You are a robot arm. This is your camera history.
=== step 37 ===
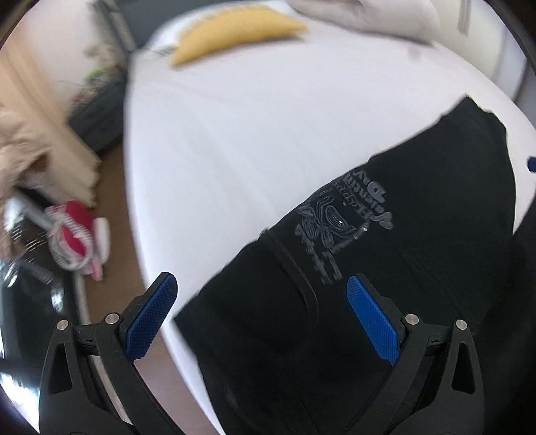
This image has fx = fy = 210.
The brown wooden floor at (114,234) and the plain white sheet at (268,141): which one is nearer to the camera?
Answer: the plain white sheet
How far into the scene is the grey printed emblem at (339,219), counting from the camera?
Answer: 20.1 cm
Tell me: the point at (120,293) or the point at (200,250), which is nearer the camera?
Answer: the point at (200,250)
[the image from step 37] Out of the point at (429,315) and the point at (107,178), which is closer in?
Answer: the point at (429,315)
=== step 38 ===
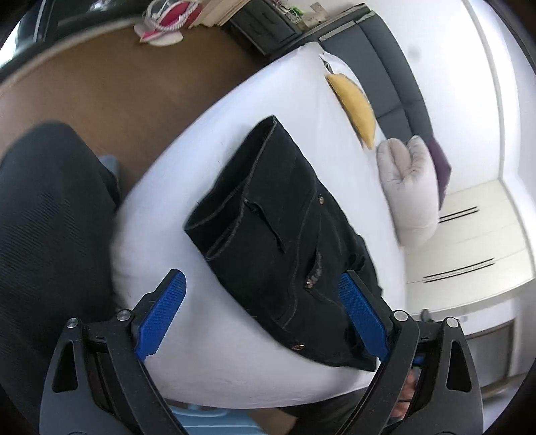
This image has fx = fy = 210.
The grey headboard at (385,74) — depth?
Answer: 145.6 cm
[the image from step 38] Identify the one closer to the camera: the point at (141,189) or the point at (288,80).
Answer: the point at (141,189)
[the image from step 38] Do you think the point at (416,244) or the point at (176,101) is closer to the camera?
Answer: the point at (176,101)
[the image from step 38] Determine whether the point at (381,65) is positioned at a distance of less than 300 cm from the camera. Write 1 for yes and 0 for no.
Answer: 1
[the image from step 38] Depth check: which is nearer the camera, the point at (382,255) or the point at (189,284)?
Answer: the point at (189,284)
